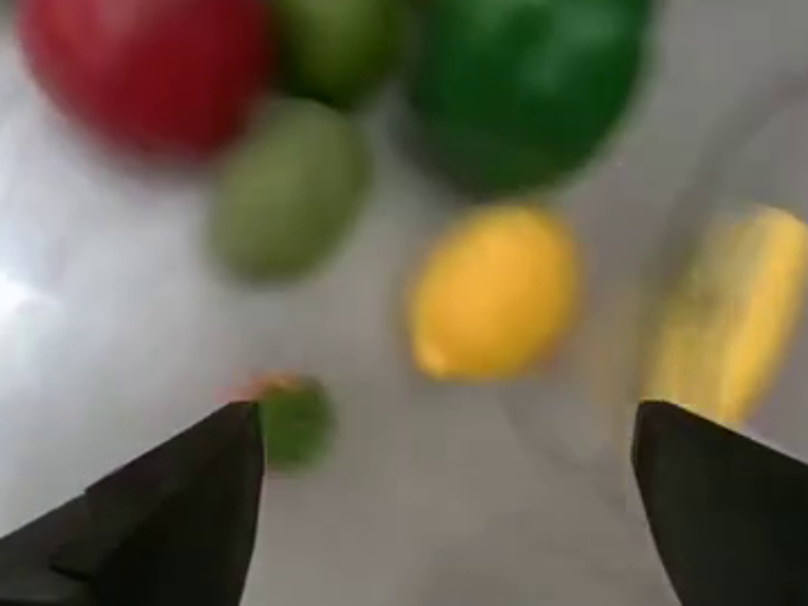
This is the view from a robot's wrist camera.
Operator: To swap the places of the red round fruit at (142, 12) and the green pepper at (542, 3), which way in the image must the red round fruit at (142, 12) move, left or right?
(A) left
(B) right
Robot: (B) right
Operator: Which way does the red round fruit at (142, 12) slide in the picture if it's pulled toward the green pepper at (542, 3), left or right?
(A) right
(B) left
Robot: (A) right
